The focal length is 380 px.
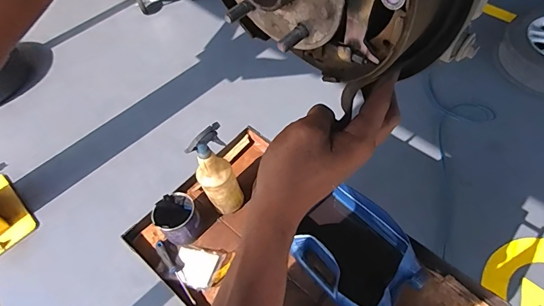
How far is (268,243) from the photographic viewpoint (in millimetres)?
306

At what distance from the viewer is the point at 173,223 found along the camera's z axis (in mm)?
951

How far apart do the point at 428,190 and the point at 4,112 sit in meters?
2.50

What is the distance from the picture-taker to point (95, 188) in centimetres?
209.0

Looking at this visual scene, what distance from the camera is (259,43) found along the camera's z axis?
251.4 cm

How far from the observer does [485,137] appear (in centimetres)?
189.9

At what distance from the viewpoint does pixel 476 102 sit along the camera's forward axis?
1.99 m

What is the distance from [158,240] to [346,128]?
82.1 cm

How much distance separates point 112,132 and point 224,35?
95.8 cm

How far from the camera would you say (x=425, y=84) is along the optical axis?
2.11 meters

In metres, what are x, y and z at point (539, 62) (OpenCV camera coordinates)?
(1.570, -0.530, 2.076)

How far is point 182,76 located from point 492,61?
193.4 cm

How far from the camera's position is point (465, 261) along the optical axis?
164.5cm

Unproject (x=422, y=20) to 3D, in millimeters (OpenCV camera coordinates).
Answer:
(125, -110, 301)

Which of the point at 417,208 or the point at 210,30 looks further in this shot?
the point at 210,30

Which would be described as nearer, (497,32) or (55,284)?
(55,284)

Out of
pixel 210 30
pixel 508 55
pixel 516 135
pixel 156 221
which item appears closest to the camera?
pixel 156 221

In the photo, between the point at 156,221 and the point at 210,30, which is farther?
the point at 210,30

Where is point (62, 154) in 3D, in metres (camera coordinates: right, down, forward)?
(-1.156, 0.006, 2.224)

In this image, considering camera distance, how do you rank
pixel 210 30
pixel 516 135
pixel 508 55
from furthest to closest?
pixel 210 30 → pixel 508 55 → pixel 516 135

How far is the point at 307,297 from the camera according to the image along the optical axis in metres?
0.87

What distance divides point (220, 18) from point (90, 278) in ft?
5.91

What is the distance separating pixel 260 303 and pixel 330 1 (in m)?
0.25
